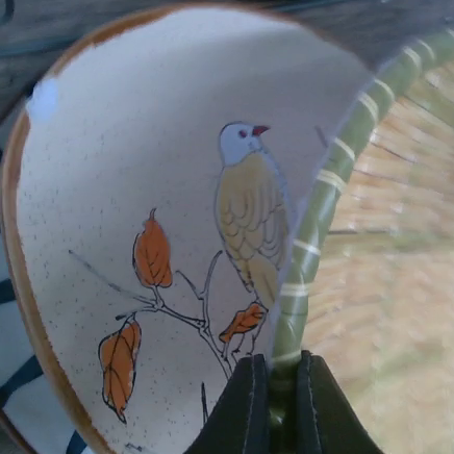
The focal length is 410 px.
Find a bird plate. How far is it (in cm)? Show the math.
Location: (167, 150)
Opposite edges: (73, 419), (228, 6)
Size in the image = √((228 − 73)² + (419 − 6)²) = 441 px
Actual size ≈ 15.7 cm
Depth = focal length × actual size ÷ size in the image = 410 × 15.7 ÷ 441 = 14.6 cm
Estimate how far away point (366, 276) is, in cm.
13.5
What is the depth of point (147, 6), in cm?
19.2
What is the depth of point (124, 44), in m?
0.145
